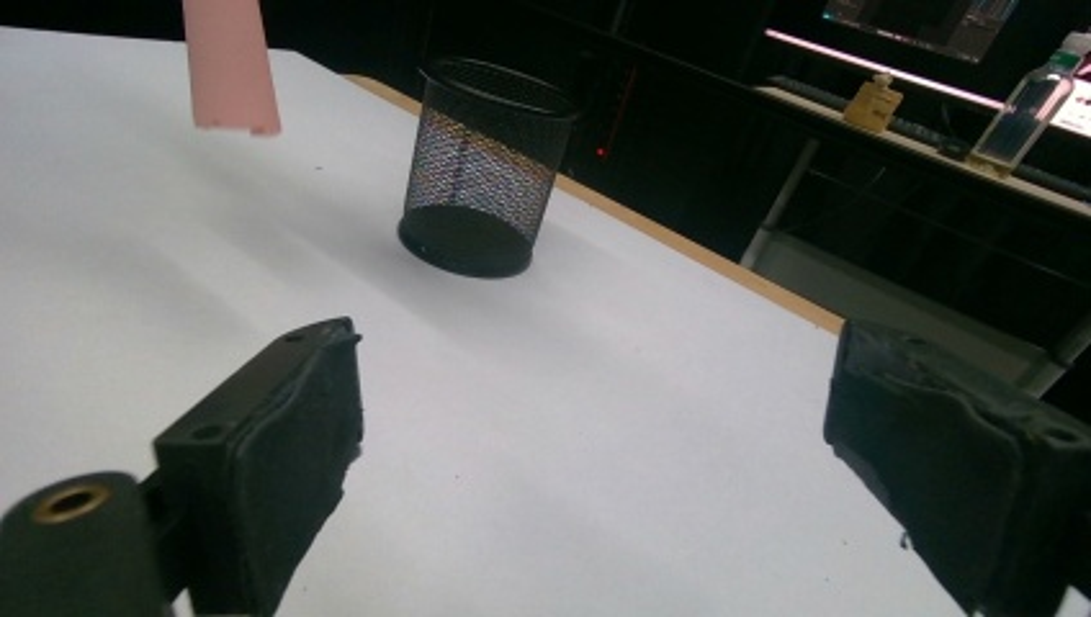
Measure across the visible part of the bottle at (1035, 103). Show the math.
Actual size ≈ 7.1 cm
Edge pixels: (1017, 90), (1050, 114)
Size in pixels = √((1050 - 1017)² + (114 - 90)²) = 41 px
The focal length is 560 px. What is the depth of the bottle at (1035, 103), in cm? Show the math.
Depth = focal length · actual size / size in pixels = 560 · 7.1 / 41 = 97.0 cm
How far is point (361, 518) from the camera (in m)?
0.172
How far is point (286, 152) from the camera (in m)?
0.384
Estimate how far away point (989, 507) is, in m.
0.065
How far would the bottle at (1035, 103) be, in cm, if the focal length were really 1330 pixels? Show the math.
Depth = focal length · actual size / size in pixels = 1330 · 7.1 / 41 = 230.3 cm
